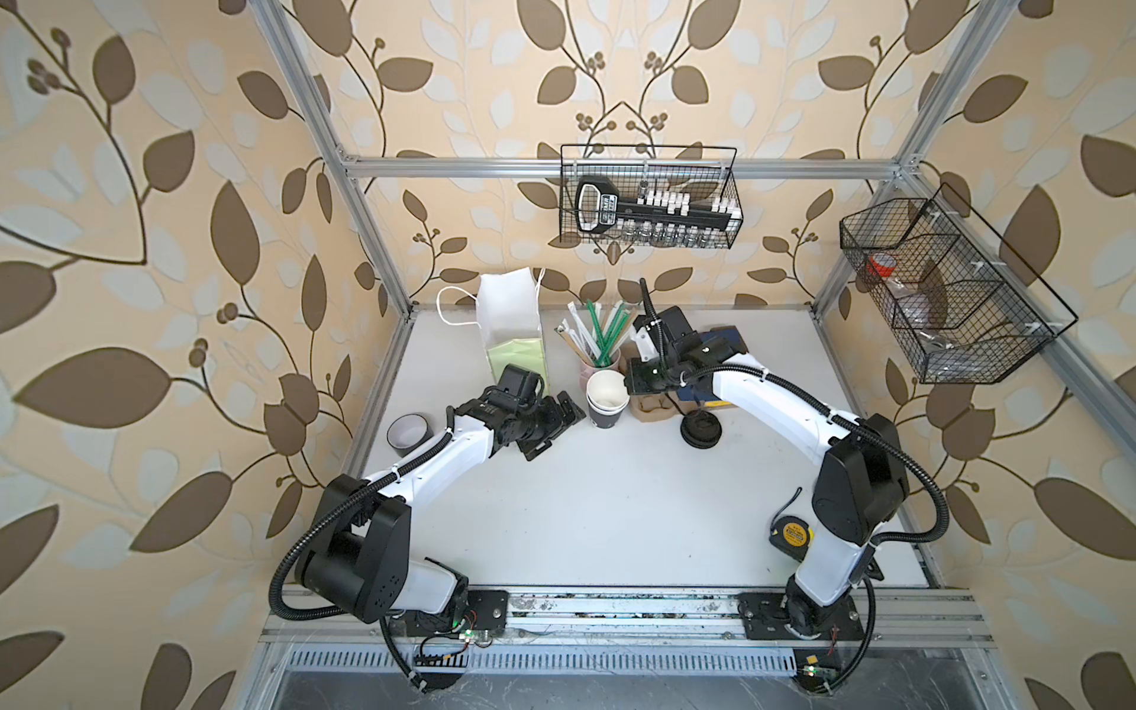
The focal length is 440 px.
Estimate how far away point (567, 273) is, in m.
1.172
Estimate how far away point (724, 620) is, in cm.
76.2
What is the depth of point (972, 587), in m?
0.779
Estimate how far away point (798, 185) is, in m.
0.976
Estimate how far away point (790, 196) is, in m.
0.992
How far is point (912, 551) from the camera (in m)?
0.828
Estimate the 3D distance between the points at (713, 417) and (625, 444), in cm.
20.6
